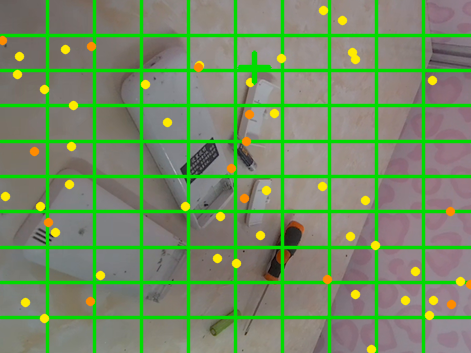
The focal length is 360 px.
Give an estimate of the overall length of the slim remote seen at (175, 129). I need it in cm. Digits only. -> 13.0
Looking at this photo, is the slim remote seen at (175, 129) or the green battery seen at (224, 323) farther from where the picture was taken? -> green battery
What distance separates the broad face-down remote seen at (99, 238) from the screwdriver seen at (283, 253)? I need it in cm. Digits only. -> 25.8
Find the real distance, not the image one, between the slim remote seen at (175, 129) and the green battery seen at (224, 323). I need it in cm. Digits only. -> 23.8
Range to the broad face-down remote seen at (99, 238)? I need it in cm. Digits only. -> 22.4
